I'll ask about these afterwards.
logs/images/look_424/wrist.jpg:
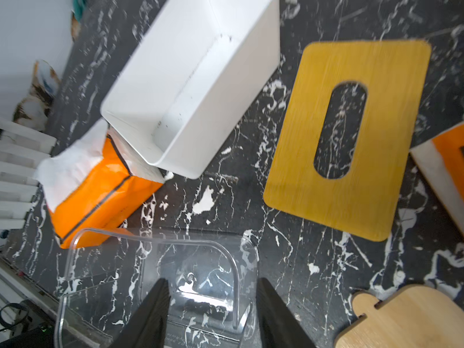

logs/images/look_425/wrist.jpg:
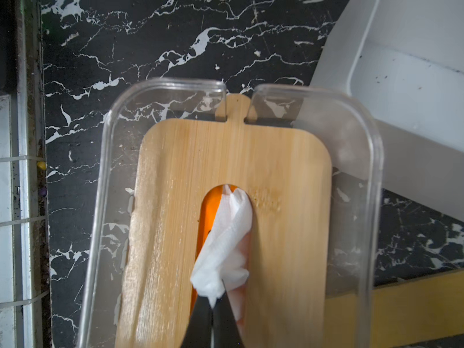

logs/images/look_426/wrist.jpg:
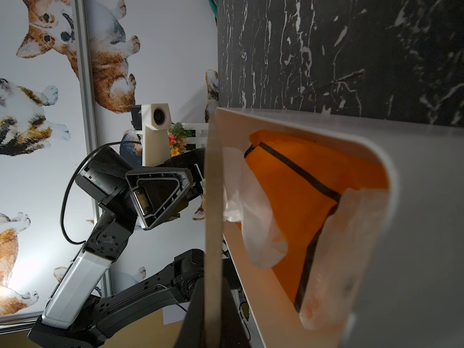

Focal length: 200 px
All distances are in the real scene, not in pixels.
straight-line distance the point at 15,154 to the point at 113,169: 57 centimetres
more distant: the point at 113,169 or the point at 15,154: the point at 15,154
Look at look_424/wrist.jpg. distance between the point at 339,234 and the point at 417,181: 9 centimetres
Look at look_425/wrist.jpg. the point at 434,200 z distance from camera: 17 centimetres
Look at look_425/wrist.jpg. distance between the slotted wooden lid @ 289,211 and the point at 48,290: 26 centimetres
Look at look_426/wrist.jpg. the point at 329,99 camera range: 19 centimetres
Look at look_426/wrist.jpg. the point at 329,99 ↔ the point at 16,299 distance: 104 centimetres
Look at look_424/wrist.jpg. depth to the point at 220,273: 24 centimetres
